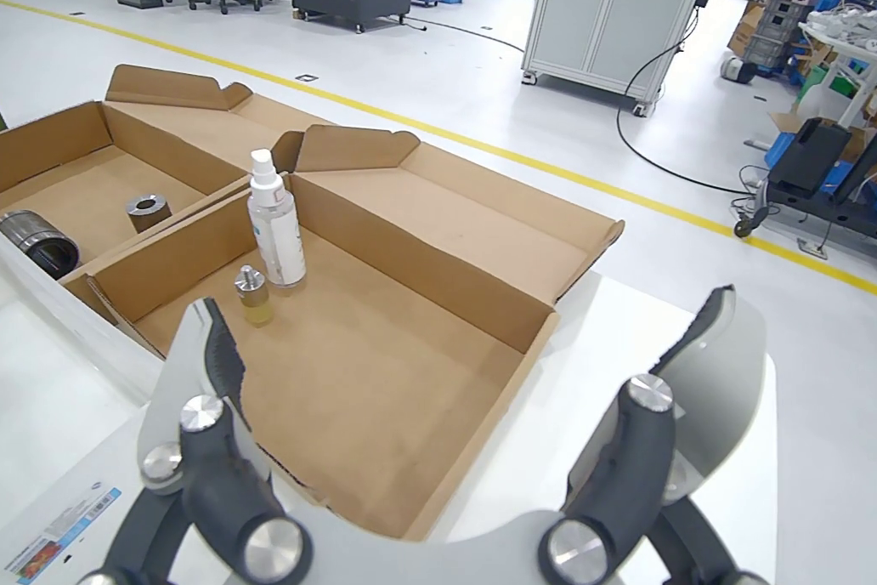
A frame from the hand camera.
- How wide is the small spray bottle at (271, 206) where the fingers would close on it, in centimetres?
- 3.8 cm.
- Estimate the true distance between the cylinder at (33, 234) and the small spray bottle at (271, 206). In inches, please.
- 9.4 in.
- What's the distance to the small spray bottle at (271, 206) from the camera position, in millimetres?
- 346 mm.
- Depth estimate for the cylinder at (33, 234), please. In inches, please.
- 14.2 in.
